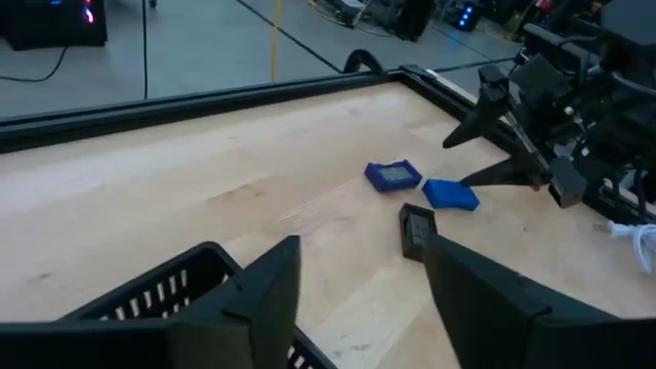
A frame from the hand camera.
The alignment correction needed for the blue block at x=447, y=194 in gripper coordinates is 12.4 cm to the right and 8.3 cm down.
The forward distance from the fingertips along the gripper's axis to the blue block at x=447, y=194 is 26.4 cm.
